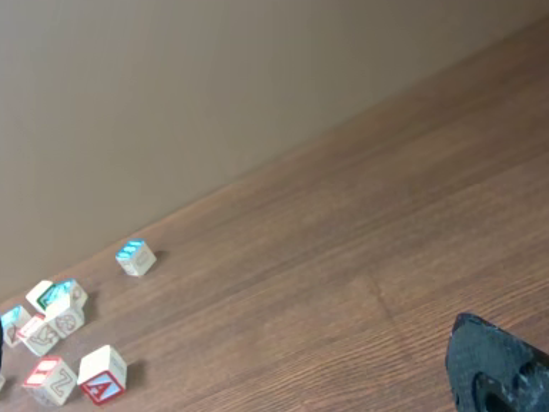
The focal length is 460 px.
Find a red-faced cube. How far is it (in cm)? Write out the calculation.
Position in the image: (50, 382)
Endpoints: (34, 368), (68, 394)
Size in pixels = sqrt((68 - 34)^2 + (394 - 368)^2) = 43 px
Actual size: about 4.0 cm
Distance = focal length * actual size / size in pixels = 460 * 4.0 / 43 = 42.8 cm
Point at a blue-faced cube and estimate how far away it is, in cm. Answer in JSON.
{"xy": [136, 258], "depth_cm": 54.0}
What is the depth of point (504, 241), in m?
0.326
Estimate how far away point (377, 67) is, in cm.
60.5
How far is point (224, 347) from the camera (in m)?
0.375
